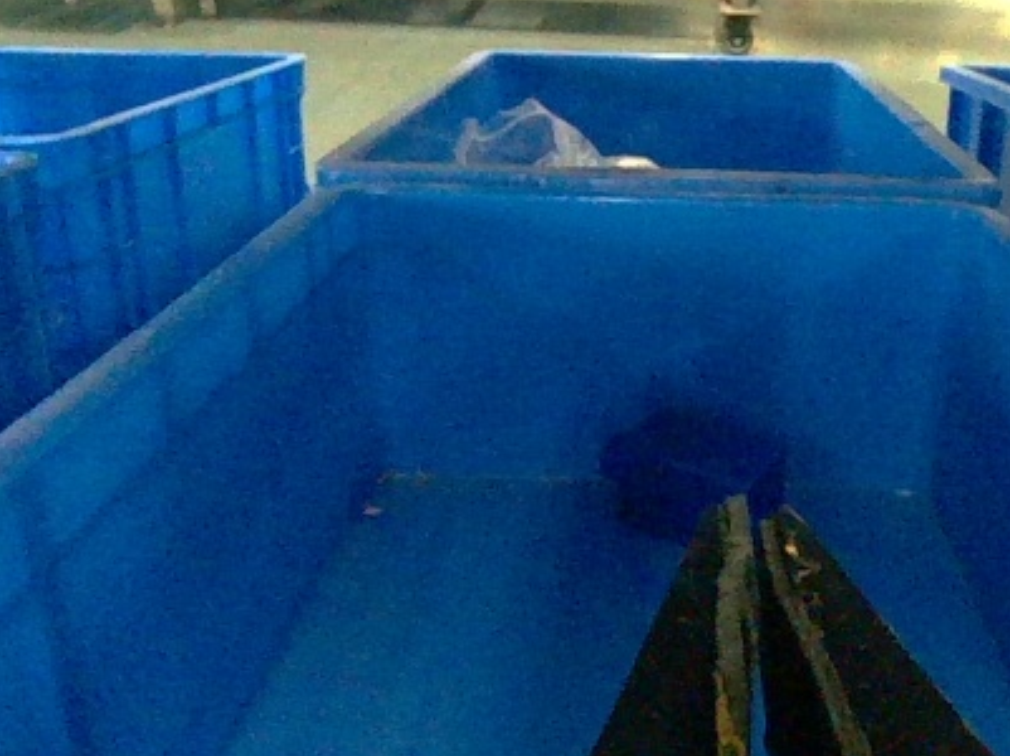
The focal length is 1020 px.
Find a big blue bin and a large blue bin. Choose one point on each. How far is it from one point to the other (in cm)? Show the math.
Big blue bin: pixel (278, 613), depth ≈ 40.0 cm
Large blue bin: pixel (799, 144), depth ≈ 92.9 cm
Offset in the image plane ≈ 39.3 cm
Depth offset = 92.9 − 40.0 = 52.9 cm
Total distance = √(offset in the image plane² + depth offset²) = √(39.3² + 52.9²) = 65.9 cm
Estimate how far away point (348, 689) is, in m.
0.393
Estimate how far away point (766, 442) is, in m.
0.486
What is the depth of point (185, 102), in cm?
71.0
